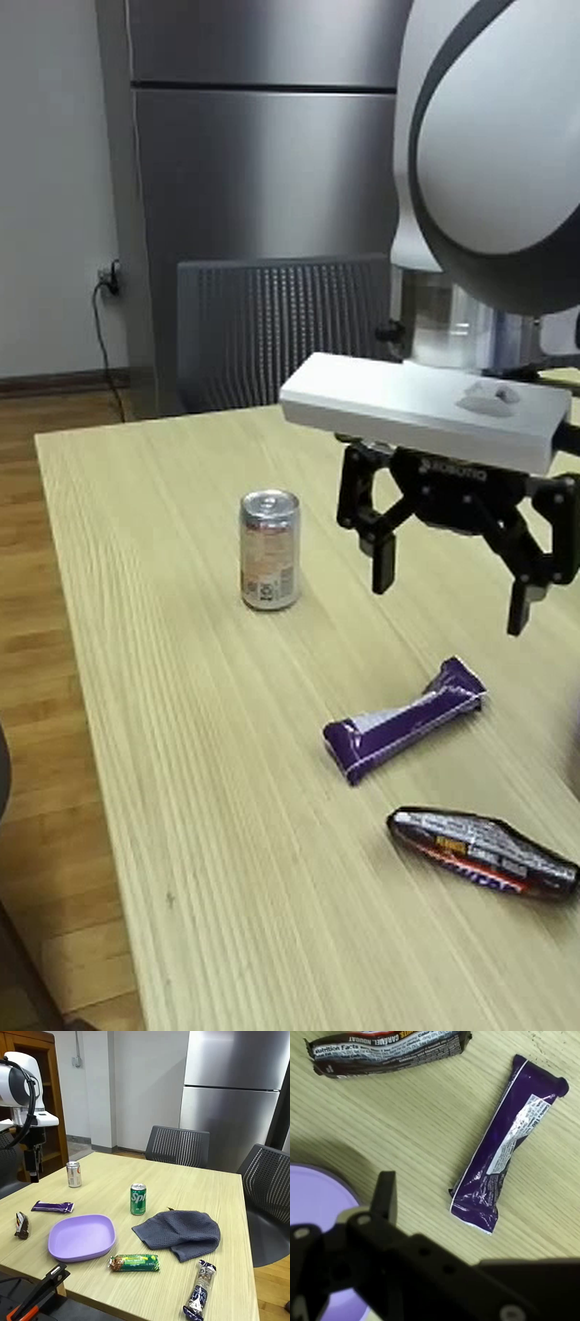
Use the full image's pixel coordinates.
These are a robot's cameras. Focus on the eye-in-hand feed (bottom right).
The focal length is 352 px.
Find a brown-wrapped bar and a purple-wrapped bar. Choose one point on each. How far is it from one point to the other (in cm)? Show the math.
Brown-wrapped bar: pixel (388, 1046), depth ≈ 26.6 cm
Purple-wrapped bar: pixel (499, 1153), depth ≈ 27.6 cm
Gap in the image plane ≈ 11.8 cm
Depth gap = 27.6 - 26.6 = 1.0 cm
Total distance = sqrt(gap in the image plane^2 + depth gap^2) = sqrt(11.8^2 + 1.0^2) = 11.8 cm
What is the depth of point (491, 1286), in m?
0.08
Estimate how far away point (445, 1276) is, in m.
0.08
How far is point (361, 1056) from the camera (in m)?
0.26
